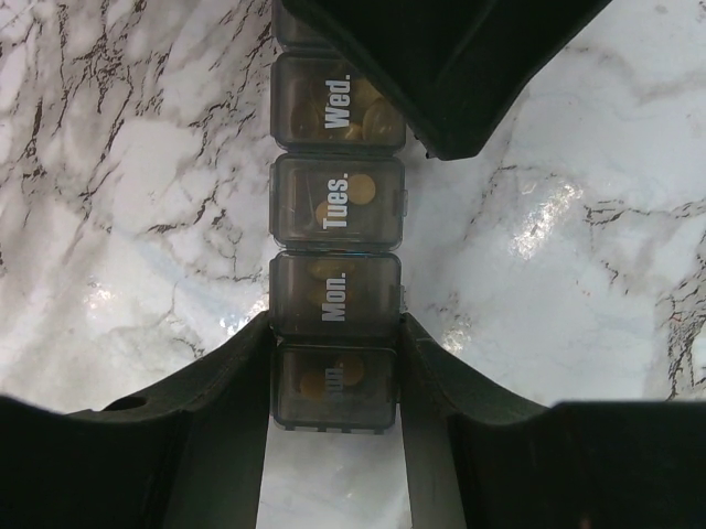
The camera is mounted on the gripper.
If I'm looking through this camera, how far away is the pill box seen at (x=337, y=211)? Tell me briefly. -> Looks like 128 mm.
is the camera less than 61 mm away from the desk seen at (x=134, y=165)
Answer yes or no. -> No.
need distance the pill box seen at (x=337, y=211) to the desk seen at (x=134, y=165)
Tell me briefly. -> roughly 80 mm
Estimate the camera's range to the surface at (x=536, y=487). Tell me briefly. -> The camera is 45 mm from the surface at (x=536, y=487).
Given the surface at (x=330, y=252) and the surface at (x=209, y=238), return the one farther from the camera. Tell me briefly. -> The surface at (x=209, y=238) is more distant.
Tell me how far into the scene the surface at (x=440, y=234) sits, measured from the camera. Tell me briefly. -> The depth is 149 mm.
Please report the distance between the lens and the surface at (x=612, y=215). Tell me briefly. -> That's 146 mm.
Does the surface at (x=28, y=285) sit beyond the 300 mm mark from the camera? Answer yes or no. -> No.
